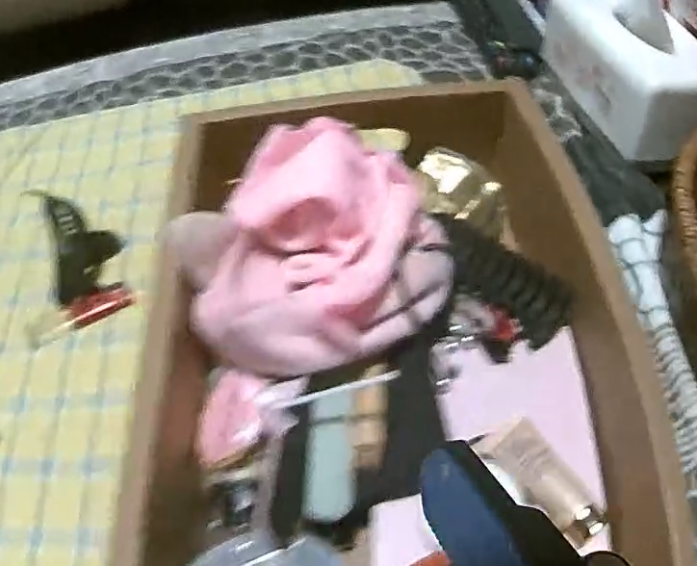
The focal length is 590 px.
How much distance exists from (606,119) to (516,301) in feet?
0.77

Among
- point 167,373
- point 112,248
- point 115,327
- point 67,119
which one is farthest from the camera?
point 67,119

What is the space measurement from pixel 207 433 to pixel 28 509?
134 mm

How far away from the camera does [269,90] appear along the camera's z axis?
1.787 feet

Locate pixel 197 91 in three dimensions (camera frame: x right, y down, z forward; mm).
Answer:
(-144, -191, 556)

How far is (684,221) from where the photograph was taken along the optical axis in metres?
0.33

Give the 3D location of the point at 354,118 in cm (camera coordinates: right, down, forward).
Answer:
(0.7, -10.8, 38.7)

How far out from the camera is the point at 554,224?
33.2cm

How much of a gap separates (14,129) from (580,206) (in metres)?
0.55

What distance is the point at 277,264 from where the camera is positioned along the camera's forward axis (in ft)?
1.04

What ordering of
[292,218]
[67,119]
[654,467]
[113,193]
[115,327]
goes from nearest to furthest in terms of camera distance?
[654,467] → [292,218] → [115,327] → [113,193] → [67,119]

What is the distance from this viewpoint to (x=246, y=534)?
23.7 cm

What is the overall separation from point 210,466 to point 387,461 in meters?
0.08

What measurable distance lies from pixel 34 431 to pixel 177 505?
5.97 inches

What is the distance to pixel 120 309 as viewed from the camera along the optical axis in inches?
15.39

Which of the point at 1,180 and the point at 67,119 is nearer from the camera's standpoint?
the point at 1,180

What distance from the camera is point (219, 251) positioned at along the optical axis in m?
0.30

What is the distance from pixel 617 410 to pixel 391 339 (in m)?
0.12

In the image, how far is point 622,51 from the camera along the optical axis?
0.41 m

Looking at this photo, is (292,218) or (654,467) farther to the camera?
(292,218)

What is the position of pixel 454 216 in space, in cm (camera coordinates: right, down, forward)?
(6.6, -4.0, 35.8)

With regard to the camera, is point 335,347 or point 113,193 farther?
point 113,193

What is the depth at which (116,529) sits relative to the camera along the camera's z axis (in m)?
0.21
